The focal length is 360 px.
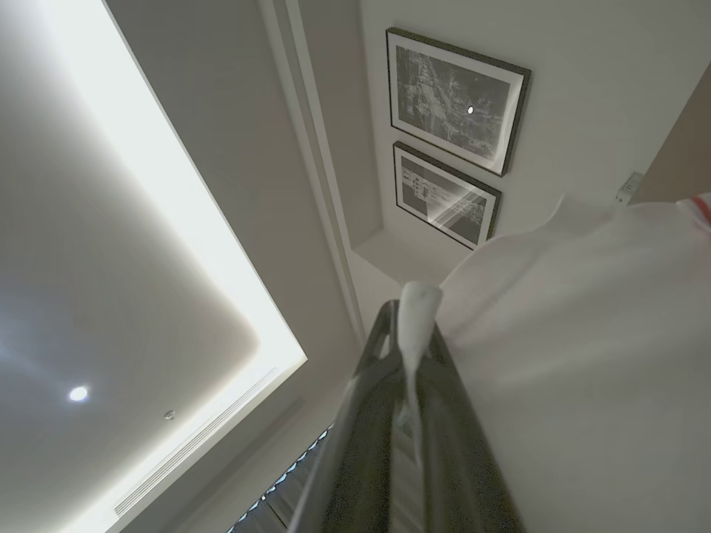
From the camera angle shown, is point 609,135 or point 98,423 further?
point 98,423

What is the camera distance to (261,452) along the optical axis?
332.9 cm

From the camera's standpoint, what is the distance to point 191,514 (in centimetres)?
308.1

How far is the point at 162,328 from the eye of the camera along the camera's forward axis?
6.986ft

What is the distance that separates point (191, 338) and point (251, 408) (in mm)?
825

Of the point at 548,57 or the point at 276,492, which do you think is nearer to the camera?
the point at 548,57

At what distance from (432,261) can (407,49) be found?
1203mm

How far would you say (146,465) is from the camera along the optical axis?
98.55 inches

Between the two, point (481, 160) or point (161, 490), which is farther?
point (161, 490)

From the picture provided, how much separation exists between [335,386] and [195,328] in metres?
1.756

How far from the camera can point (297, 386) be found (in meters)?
3.213

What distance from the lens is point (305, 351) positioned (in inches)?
118.62

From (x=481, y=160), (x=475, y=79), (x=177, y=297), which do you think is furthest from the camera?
(x=177, y=297)

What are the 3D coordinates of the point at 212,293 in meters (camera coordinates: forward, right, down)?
(2.232, -0.833, 0.161)

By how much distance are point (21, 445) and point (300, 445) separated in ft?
6.539

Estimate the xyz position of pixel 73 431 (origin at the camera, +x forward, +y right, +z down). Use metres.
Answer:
(2.060, -1.528, 0.902)

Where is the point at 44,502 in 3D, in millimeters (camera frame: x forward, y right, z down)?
(2131, -1786, 1356)

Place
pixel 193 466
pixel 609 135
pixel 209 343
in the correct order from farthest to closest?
pixel 193 466
pixel 209 343
pixel 609 135

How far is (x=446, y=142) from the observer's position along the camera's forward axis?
1655 millimetres

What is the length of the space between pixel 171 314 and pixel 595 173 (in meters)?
2.171

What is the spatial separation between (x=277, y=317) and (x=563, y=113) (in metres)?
2.139

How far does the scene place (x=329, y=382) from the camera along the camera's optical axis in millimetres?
3542

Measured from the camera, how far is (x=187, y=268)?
205.2cm
